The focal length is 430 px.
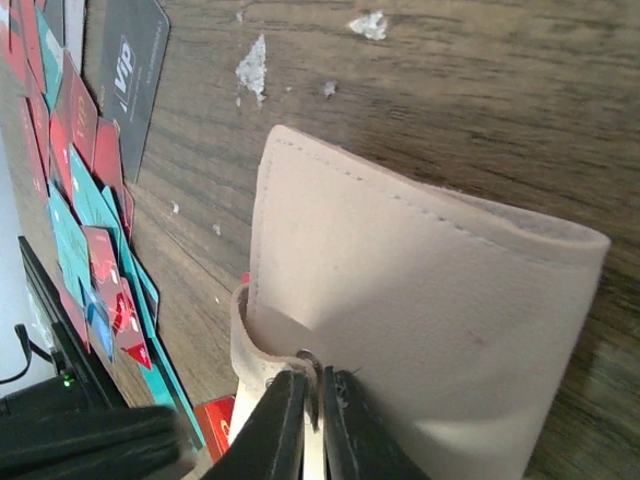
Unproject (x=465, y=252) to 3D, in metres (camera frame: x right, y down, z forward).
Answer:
(0.022, 0.002, 0.065)

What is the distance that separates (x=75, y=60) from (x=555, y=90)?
24.6 cm

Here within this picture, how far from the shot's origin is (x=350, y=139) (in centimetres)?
9.8

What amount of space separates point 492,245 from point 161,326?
0.199 meters

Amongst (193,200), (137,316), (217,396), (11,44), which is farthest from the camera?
(11,44)

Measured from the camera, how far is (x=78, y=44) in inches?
8.57

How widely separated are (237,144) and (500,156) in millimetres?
83

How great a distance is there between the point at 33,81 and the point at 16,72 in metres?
0.059

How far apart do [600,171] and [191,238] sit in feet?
0.466

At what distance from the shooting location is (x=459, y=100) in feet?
0.254

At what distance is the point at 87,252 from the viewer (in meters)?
0.289

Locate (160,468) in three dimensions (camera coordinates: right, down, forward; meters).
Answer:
(-0.032, 0.046, 0.084)

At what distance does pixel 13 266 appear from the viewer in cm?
60.7

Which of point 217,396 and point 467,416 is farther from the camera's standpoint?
point 217,396

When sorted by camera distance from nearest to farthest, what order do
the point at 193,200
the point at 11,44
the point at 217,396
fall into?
the point at 193,200 < the point at 217,396 < the point at 11,44

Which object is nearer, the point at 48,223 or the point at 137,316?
the point at 137,316

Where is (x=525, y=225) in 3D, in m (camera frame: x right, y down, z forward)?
(0.032, -0.002, 0.066)

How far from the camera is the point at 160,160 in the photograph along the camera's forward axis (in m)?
0.177

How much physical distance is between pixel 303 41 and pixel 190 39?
0.056m

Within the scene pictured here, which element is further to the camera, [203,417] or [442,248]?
[203,417]

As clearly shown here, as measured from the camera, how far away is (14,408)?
14.46 inches

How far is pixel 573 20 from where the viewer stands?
2.45 inches

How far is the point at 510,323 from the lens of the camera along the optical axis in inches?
2.50
